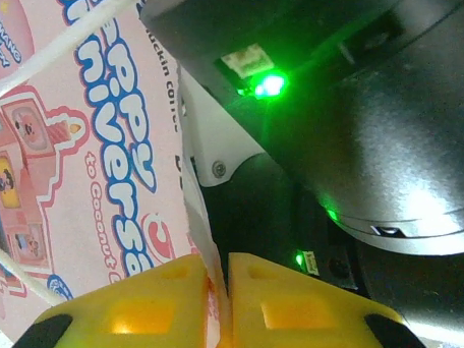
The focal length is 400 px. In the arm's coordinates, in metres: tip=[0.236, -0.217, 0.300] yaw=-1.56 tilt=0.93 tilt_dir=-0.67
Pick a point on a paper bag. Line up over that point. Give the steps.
Paper bag: at (95, 196)
Spot straight below the gripper: (99, 256)
Gap right in the picture ≈ -0.006 m
Gap up in the picture ≈ 0.020 m
Picture right, in the arm's axes = (cos(yaw), sin(yaw)) = (cos(-1.56), sin(-1.56)) = (0.011, -1.000)
Picture up, in the arm's axes = (-sin(yaw), cos(yaw)) = (1.000, 0.011)
Move = gap right · picture right + gap up · picture up = -0.006 · (0.011, -1.000) + 0.020 · (1.000, 0.011) = (0.020, 0.006) m
New position = tip + move = (0.236, -0.217) + (0.020, 0.006) = (0.256, -0.211) m
Length of the move = √(0.020² + 0.006²) = 0.021 m
Already lined up (within 0.02 m)? 0.021 ≥ 0.02, so no
